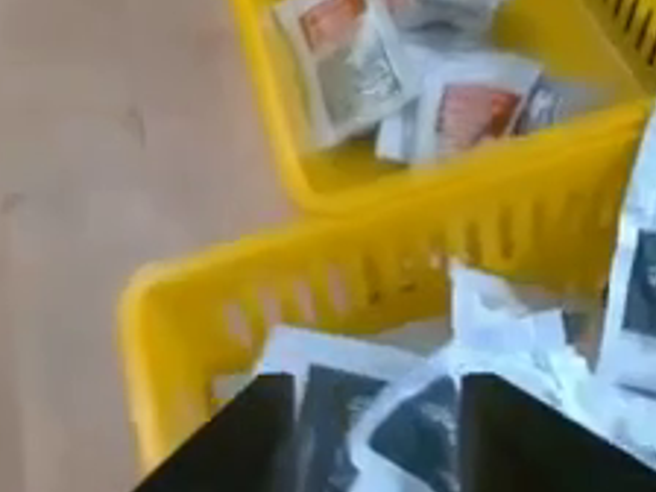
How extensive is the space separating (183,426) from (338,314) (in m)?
0.041

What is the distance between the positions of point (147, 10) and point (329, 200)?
15.7 cm

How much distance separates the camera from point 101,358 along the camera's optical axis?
0.772 feet

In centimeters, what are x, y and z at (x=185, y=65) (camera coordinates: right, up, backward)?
(-4.4, 5.5, -29.2)

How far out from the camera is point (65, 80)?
295 millimetres

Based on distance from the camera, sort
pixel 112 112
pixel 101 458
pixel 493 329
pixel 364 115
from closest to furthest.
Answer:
pixel 493 329 → pixel 101 458 → pixel 364 115 → pixel 112 112

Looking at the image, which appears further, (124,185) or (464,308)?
(124,185)

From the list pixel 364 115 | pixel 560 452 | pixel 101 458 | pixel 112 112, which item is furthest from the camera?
pixel 112 112

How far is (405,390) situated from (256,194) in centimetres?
9.8

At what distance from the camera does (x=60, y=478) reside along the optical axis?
0.218 metres

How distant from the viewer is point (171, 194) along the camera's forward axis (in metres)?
0.263

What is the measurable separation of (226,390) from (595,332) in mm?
73

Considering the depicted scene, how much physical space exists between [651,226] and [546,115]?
2.62 inches

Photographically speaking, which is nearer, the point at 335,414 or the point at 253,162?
the point at 335,414

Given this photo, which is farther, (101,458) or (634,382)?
(101,458)

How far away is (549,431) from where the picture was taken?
3.48 inches

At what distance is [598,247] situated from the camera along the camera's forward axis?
0.199 meters

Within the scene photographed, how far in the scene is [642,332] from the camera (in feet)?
0.588

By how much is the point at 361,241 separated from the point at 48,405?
97 mm

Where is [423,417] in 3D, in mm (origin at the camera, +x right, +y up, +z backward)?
(17, -31, -173)

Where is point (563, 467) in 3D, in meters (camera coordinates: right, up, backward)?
(0.020, -0.018, -0.080)

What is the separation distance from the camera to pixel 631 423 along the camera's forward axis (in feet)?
0.543

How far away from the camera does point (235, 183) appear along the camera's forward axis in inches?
10.31
